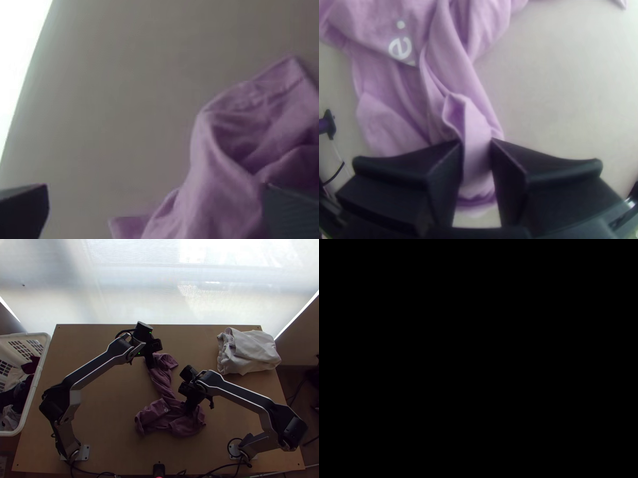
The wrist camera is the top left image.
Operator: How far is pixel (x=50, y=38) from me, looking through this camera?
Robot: 37.1 cm
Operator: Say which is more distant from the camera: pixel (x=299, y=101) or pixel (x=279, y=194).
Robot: Pixel (x=299, y=101)
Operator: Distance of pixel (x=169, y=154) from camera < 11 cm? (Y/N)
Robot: N
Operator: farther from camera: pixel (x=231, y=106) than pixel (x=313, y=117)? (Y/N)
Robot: Y
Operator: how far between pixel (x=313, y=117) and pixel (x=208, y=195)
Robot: 8.4 cm
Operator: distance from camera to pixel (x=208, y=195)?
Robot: 18.9 cm
